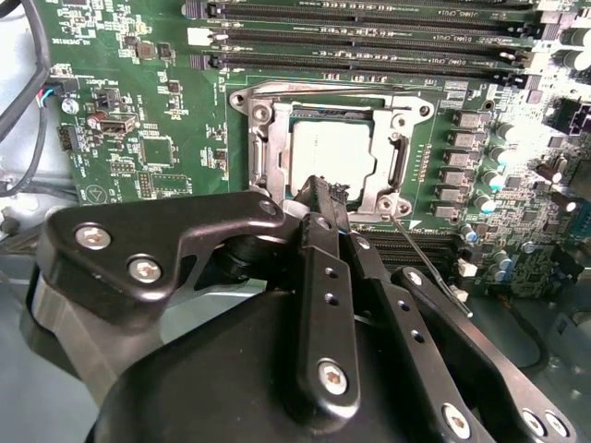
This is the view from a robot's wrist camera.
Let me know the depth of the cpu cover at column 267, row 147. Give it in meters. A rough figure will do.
about 0.19 meters

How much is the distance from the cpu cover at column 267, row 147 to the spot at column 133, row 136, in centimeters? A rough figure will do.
about 7 centimeters

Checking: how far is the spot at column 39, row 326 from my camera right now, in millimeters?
about 77 millimeters

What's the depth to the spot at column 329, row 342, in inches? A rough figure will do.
about 3 inches

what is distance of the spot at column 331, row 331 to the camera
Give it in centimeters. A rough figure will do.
about 7 centimeters

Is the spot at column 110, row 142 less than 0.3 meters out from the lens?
yep

